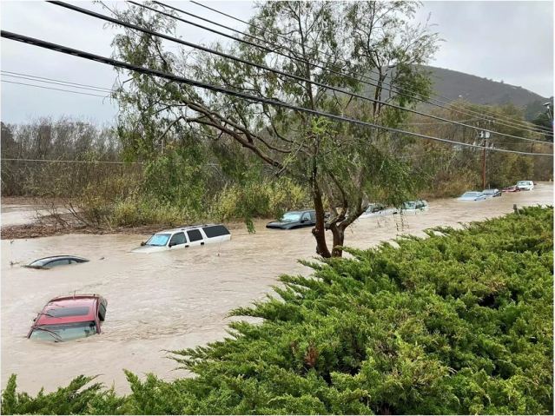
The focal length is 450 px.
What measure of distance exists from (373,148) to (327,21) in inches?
146

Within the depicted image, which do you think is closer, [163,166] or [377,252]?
[377,252]

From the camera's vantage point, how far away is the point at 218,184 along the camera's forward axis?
900 inches

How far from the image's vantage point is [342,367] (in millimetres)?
3079

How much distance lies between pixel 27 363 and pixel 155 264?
8233mm

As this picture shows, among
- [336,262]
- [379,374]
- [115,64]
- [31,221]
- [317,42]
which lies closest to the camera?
[379,374]

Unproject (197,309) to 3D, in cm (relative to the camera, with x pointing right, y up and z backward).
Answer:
(-206, -262, -1165)

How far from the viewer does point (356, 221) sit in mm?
26770

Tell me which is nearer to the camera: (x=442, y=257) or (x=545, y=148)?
(x=442, y=257)

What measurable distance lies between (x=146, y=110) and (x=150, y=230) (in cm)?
1571

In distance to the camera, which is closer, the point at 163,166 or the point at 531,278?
the point at 531,278

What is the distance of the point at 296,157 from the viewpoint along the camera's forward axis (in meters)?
10.6

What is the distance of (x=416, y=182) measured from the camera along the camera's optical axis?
12.2m

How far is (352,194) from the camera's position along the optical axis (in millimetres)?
11713

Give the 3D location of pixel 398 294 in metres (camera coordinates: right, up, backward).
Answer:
(1.04, -0.75, -3.89)

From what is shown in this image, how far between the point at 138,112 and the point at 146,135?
573 millimetres

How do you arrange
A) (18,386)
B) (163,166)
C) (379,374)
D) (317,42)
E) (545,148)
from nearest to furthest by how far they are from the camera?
(379,374), (18,386), (163,166), (317,42), (545,148)

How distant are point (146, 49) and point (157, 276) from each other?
7.67 meters

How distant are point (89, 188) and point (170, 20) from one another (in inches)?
746

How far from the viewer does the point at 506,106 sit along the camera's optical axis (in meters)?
57.3

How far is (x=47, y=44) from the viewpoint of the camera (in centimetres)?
351

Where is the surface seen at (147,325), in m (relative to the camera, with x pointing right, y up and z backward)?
(-3.02, -2.72, -10.46)

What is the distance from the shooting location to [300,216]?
25251 mm
